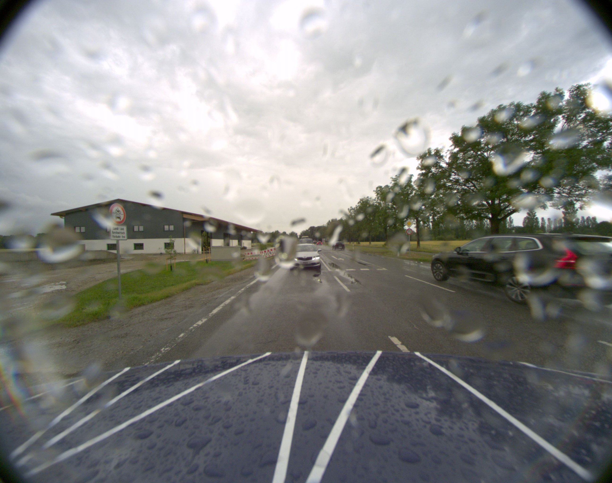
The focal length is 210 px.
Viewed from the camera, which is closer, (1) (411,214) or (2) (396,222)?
(1) (411,214)

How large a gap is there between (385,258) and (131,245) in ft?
151

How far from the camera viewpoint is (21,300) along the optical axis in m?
8.80

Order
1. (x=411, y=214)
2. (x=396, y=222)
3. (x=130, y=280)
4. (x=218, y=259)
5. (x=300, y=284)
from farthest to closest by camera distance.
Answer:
(x=396, y=222), (x=411, y=214), (x=218, y=259), (x=130, y=280), (x=300, y=284)

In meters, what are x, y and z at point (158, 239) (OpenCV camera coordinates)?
(-28.57, -0.80, 41.17)

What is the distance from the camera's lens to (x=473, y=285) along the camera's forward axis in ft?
19.7

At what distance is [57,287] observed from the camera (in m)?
11.5

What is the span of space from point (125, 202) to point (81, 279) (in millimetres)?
35023

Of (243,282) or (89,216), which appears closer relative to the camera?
(243,282)

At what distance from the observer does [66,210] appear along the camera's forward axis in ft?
130

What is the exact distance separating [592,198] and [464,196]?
7.47 meters

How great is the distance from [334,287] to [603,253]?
6.12m

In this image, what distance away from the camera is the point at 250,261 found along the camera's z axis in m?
24.7

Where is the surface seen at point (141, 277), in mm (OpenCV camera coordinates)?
(-10962, 2200, 14175)

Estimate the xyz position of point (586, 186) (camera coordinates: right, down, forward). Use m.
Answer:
(18.13, -3.71, 13.94)

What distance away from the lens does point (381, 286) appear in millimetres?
7431

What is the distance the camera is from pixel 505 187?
48.4ft

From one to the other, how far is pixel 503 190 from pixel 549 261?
14196mm

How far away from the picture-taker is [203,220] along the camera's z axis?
4184cm

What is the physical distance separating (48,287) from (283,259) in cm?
1495

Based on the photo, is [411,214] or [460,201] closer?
[460,201]

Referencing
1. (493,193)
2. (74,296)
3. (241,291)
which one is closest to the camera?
(241,291)

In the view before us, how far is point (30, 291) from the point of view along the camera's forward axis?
1047 centimetres
